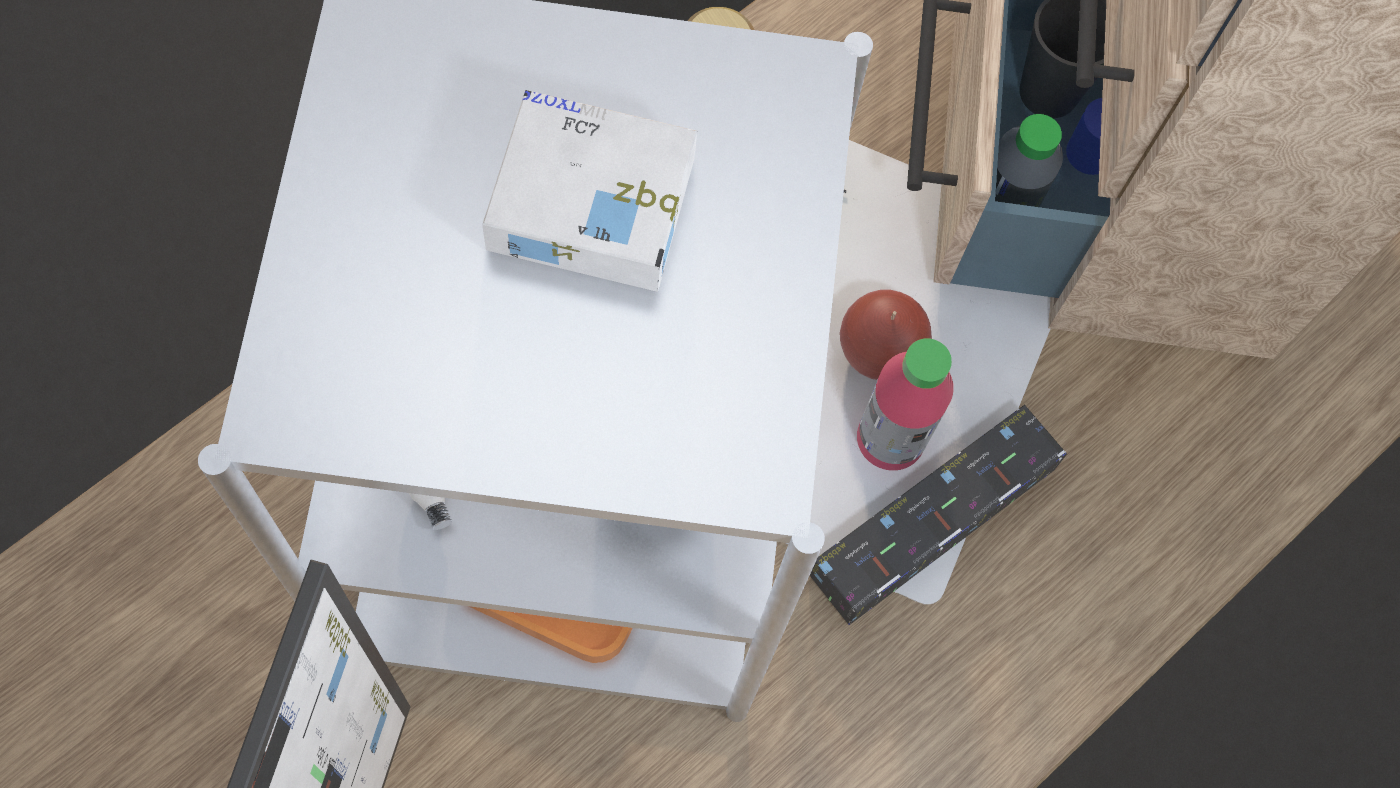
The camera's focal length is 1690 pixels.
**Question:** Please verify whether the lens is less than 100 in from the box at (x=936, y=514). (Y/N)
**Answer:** Y

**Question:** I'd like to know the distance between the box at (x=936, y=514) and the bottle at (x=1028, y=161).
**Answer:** 10.3 in

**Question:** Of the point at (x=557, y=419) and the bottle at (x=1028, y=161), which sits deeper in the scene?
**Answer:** the bottle at (x=1028, y=161)

